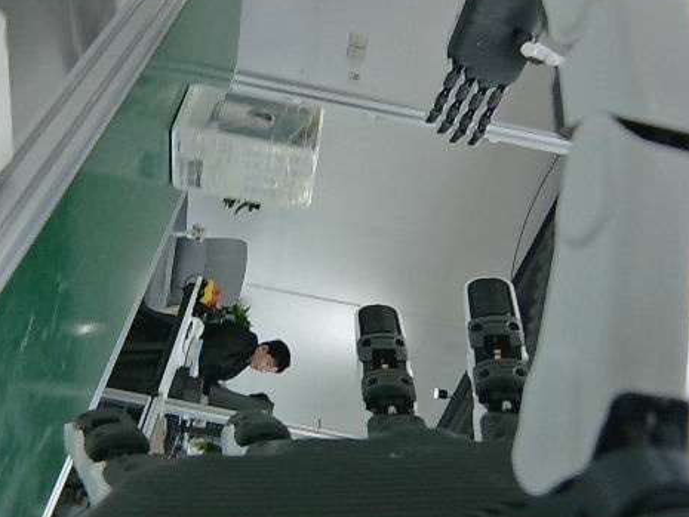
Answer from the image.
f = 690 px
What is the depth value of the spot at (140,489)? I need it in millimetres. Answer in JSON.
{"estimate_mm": 106}

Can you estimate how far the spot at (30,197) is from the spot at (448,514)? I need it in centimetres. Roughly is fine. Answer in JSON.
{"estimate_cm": 37}

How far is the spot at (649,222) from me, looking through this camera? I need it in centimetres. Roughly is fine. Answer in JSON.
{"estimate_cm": 10}

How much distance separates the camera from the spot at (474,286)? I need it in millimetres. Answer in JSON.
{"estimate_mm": 292}

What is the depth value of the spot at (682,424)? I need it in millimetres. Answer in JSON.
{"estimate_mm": 95}

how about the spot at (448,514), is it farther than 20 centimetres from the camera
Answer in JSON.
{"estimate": false}

